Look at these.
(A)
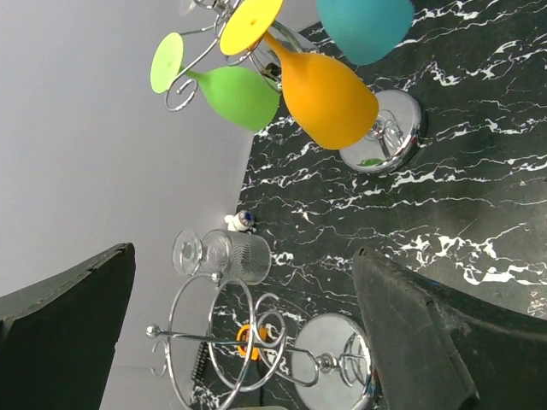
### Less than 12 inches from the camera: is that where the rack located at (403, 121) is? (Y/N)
N

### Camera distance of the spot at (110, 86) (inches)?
26.0 inches

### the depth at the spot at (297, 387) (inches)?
21.8 inches

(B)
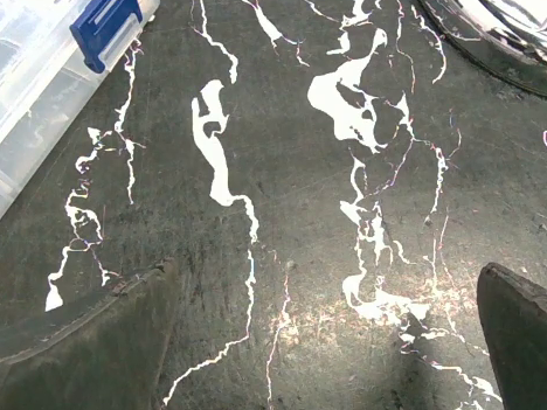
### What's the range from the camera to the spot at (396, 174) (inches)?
7.5 inches

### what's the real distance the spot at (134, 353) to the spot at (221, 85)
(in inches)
4.5 inches

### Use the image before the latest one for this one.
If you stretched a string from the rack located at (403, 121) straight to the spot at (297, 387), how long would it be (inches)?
17.0 inches

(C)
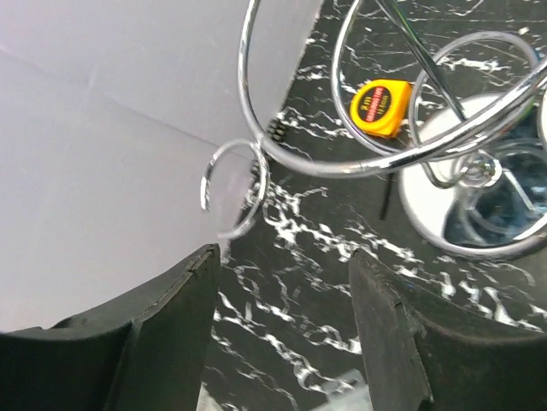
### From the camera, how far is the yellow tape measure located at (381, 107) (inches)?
14.8 inches

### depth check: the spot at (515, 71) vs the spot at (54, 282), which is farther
The spot at (54, 282)

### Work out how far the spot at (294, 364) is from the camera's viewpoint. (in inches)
16.1 inches

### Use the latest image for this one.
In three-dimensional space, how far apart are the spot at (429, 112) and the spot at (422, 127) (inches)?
0.6 inches

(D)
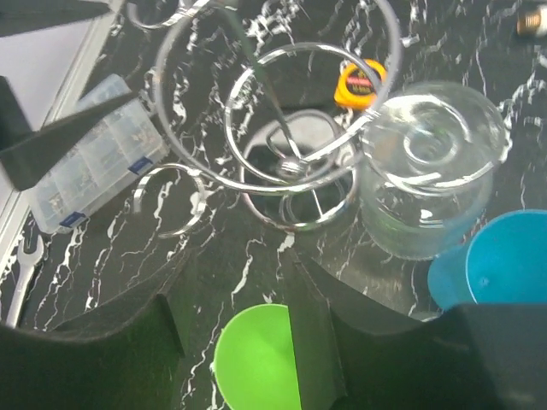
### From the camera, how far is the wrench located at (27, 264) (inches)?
19.6 inches

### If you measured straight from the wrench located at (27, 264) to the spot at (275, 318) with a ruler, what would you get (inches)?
16.1 inches

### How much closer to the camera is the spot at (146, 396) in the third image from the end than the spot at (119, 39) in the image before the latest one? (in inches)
8.7 inches

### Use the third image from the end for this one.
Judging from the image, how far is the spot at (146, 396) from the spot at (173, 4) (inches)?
6.2 inches

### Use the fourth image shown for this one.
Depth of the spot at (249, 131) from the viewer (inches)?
18.8 inches

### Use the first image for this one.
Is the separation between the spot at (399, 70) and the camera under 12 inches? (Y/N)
N

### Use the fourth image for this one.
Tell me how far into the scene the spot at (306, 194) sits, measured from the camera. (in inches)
16.9 inches

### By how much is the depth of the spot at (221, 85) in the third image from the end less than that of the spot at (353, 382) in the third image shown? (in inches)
6.2 inches

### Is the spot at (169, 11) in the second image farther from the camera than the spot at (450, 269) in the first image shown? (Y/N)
N

